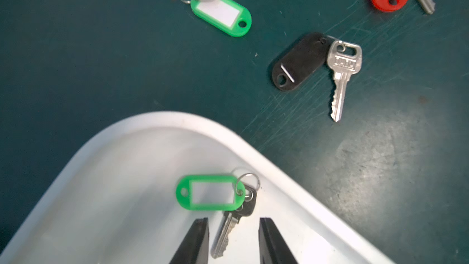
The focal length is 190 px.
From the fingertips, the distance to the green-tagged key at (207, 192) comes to 34 millimetres.
